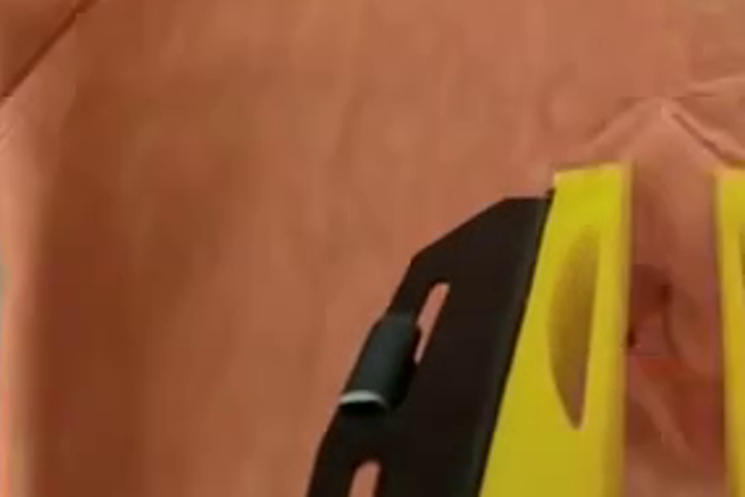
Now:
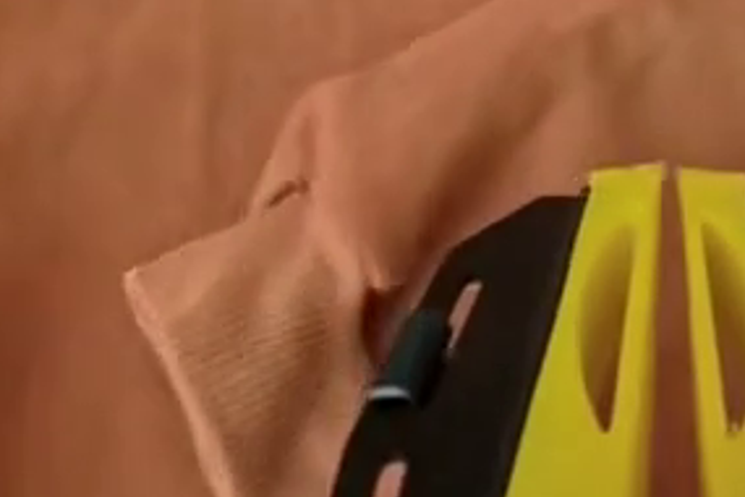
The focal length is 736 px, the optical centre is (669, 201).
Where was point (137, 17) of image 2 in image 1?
[311, 12]
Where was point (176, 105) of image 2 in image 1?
[327, 91]
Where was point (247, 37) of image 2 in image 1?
[383, 55]
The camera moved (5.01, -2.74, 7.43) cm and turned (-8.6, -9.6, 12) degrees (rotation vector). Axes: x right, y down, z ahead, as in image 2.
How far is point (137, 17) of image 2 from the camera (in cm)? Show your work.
In image 1: (311, 12)
Lens distortion: too large to triangulate
Depth ≈ 17.5 cm
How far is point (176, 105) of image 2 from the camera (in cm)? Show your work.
In image 1: (327, 91)
Lens distortion: too large to triangulate
Depth ≈ 18.0 cm
